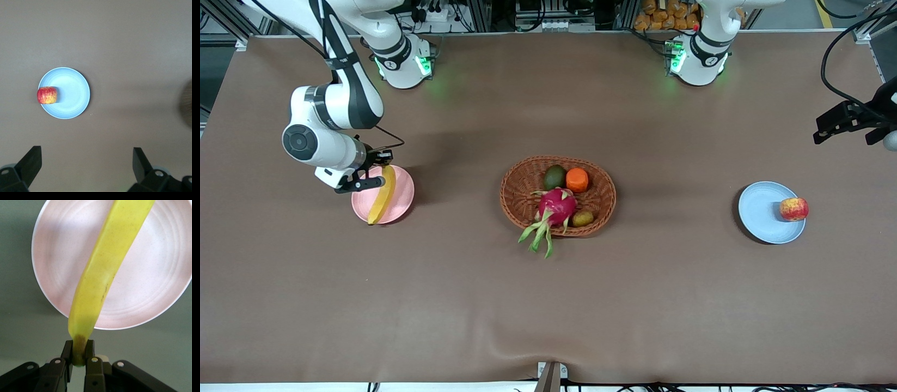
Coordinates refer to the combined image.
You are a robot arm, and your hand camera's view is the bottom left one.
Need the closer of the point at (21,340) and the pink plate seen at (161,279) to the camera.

pink plate seen at (161,279)

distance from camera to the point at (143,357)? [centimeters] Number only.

28.4

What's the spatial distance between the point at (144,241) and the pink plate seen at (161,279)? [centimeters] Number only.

5.6

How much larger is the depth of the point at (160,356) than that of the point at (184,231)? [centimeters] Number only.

10.9

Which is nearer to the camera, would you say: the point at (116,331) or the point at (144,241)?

point at (144,241)

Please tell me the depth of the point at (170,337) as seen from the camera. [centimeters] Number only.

26.4

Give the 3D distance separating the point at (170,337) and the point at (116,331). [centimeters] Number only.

9.3

